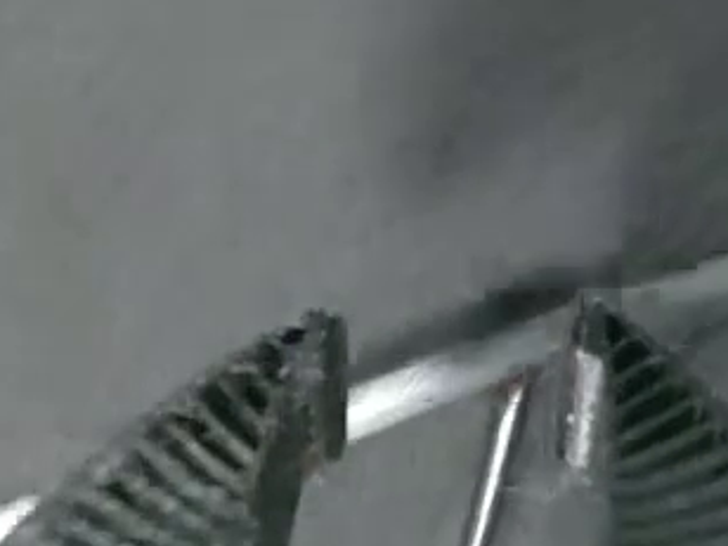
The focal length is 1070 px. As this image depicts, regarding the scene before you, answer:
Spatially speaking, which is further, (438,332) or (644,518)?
(438,332)

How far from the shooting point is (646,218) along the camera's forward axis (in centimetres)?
13.3

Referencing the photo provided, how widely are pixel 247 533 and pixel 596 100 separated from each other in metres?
0.066

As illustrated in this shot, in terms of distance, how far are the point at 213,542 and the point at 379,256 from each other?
5.6 centimetres

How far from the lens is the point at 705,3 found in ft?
0.393

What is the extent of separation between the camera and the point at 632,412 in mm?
107

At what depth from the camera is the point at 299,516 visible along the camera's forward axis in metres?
0.167

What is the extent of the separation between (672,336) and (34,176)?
0.089m

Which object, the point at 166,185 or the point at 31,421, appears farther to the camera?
the point at 31,421

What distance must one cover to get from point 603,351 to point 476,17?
4.2cm

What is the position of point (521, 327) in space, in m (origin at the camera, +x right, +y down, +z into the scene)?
(0.021, 0.007, 0.144)

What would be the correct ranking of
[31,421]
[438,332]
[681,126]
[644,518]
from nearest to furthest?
[644,518] < [681,126] < [438,332] < [31,421]

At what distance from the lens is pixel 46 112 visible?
0.145 metres

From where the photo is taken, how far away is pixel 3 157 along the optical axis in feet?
0.493

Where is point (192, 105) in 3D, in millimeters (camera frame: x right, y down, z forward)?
(-22, -22, 140)

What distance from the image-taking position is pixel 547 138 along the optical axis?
5.17 inches

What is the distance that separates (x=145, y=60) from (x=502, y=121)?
4.7cm

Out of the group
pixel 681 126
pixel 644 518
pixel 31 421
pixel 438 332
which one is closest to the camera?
pixel 644 518

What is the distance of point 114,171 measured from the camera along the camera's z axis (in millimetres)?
147

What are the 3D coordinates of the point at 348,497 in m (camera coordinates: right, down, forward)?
(-0.002, 0.033, 0.163)

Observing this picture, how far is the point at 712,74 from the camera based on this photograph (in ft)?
0.404

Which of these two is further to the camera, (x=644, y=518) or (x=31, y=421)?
(x=31, y=421)

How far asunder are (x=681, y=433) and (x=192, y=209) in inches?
2.90
